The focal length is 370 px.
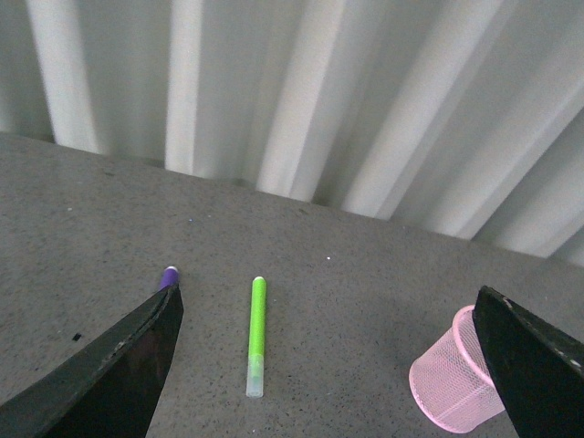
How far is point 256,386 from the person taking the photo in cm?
32.9

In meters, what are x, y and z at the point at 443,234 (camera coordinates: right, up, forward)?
(0.257, -0.018, 0.619)

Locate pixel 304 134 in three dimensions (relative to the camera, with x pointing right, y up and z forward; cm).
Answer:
(1.6, 12.1, 49.1)

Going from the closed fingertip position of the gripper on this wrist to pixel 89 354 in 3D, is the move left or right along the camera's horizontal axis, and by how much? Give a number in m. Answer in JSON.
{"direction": "left", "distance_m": 0.048}

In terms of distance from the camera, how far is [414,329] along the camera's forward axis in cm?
44.3

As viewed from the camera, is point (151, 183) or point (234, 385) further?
point (151, 183)

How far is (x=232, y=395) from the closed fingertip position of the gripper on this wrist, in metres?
0.269

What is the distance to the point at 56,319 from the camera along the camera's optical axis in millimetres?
335

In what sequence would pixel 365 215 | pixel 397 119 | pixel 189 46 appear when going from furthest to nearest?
pixel 365 215
pixel 397 119
pixel 189 46

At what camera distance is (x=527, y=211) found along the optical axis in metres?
0.624

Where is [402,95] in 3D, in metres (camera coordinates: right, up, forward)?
(0.146, 0.170, 0.477)

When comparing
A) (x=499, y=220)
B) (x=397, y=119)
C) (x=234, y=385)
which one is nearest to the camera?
(x=234, y=385)

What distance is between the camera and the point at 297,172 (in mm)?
538

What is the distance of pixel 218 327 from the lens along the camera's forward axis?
37.5cm

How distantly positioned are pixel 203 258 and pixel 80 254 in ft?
0.436

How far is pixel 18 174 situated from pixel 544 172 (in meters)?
0.771

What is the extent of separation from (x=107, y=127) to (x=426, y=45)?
44.0 cm

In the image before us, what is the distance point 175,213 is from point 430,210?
42.7 centimetres

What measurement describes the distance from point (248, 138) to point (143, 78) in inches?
6.50

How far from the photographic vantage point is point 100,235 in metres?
0.423

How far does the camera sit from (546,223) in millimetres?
609

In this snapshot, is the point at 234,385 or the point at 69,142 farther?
the point at 69,142

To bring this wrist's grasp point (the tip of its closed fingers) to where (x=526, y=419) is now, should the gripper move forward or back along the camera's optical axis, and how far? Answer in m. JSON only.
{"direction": "back", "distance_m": 0.022}

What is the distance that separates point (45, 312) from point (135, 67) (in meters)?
0.330

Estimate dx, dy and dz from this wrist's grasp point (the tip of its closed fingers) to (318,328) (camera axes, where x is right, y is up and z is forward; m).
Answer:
(0.020, -0.094, 0.305)

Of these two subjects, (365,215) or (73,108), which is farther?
(365,215)

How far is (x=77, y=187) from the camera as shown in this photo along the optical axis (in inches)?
18.63
